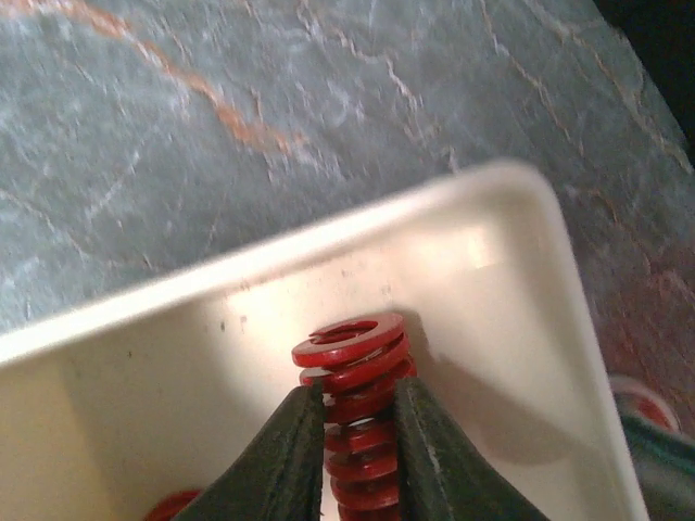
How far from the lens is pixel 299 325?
12.0 cm

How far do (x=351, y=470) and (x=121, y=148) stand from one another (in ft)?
0.326

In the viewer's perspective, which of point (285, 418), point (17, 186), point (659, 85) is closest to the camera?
point (285, 418)

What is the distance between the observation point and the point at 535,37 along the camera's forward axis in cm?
13.8

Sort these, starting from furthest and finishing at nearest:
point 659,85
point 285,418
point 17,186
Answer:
point 659,85 → point 17,186 → point 285,418

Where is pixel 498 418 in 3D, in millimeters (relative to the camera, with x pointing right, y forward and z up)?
(52, 142, -54)

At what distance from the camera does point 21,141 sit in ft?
0.351

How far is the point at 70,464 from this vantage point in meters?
0.106

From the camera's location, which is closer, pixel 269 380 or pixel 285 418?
pixel 285 418

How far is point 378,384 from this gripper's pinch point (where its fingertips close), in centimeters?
0.8

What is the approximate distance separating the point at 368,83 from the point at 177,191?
6.4 cm

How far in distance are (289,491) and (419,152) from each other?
0.330 feet

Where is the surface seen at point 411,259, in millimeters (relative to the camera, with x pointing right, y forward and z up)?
(21, 131, 0)

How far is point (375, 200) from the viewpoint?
0.128 meters

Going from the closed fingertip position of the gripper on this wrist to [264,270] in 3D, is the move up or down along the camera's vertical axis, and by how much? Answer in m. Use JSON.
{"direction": "up", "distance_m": 0.030}

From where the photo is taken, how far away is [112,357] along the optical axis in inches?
4.38

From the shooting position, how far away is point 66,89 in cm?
10.9

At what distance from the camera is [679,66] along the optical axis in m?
0.137

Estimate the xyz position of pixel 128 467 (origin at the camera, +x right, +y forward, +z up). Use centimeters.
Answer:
(-5.8, 11.2, -5.6)

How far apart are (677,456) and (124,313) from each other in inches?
6.10

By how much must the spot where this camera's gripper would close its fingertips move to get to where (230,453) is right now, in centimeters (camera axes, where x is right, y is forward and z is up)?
(-3.3, 2.1, -2.1)

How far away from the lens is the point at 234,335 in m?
0.117

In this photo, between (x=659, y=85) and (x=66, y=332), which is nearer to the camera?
(x=66, y=332)

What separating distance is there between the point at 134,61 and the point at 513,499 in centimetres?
12.9

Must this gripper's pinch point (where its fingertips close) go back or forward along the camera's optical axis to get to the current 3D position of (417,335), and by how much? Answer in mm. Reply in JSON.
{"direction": "forward", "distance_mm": 37}

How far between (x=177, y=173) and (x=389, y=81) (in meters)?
0.068
